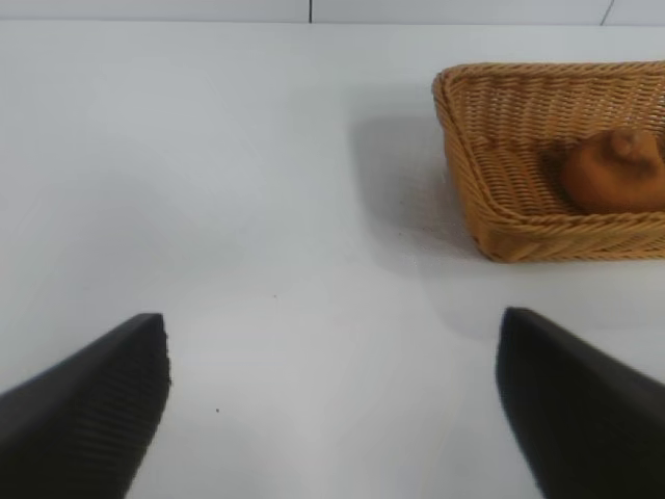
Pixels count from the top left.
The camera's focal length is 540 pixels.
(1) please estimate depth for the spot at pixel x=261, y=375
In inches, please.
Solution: ~15.3 in
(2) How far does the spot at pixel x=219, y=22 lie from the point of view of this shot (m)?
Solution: ~0.658 m
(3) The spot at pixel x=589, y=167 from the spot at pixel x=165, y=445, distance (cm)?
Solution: ~40.6 cm
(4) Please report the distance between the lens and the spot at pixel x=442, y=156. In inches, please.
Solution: ~21.2 in
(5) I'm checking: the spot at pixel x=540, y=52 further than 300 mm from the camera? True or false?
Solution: true
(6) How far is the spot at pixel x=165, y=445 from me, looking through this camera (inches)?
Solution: ~13.9 in
